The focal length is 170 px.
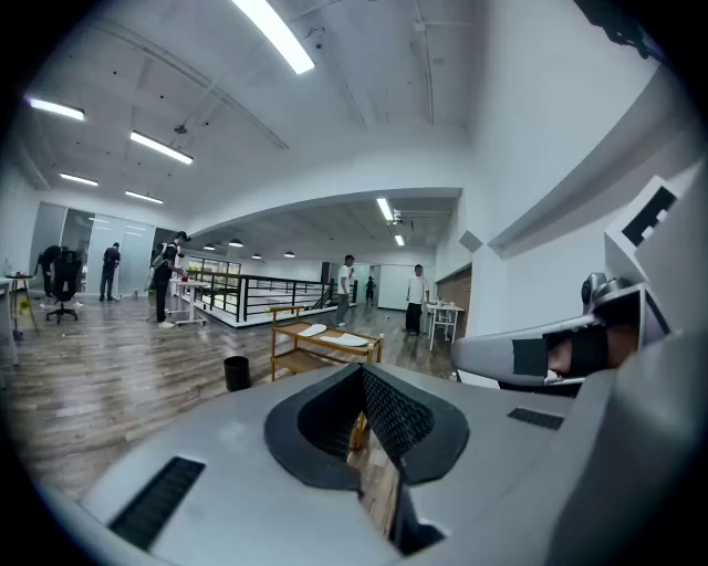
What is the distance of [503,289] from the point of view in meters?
1.225

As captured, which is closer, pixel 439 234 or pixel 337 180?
pixel 337 180

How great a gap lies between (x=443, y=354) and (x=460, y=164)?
2677 millimetres

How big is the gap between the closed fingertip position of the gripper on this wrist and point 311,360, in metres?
1.168

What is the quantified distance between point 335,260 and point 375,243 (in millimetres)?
1723

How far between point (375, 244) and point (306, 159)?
4.601 metres

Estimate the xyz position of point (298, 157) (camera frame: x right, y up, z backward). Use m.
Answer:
(-1.002, 2.108, -2.347)

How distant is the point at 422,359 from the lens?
221.3cm

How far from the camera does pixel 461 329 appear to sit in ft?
8.099

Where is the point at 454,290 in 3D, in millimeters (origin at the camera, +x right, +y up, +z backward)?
(2125, -168, -3407)

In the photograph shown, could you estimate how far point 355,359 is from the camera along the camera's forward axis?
2.116 metres

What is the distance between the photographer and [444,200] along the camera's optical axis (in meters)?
3.259

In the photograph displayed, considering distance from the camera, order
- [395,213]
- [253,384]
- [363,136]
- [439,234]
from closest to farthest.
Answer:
[253,384] < [363,136] < [395,213] < [439,234]

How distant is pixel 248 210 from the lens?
270.2cm

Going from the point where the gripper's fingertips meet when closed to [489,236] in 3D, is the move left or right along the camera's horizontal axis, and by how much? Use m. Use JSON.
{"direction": "right", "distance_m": 1.211}

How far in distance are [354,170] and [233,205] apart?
2816mm

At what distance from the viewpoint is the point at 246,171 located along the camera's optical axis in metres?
2.845

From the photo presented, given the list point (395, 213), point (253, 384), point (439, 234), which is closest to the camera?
point (253, 384)

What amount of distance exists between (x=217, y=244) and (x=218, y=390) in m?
6.021

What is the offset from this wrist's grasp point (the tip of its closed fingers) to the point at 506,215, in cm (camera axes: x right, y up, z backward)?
(114.1, 57.9, -88.6)

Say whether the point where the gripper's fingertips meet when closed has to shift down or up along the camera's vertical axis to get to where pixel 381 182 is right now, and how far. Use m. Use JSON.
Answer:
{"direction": "up", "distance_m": 1.241}

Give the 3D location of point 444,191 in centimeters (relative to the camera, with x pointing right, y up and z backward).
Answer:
(96.9, 102.3, -162.9)

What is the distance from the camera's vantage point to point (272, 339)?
3.353 ft

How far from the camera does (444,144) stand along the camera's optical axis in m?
1.557

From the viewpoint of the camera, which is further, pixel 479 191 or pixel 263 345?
pixel 263 345

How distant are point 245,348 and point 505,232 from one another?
10.273 ft

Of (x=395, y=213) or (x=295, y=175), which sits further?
(x=395, y=213)
